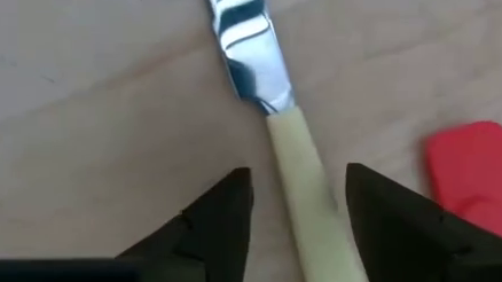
Input: Does the small red spatula near (476,178) lie left or right of the jaws?
Output: right
Input: Up or down relative to the camera picture to get the arm pointing at the knife near (273,120)?
Output: up
Input: The knife near (273,120) sideways from the fingers: how far (meters)?
Output: left: 0.006
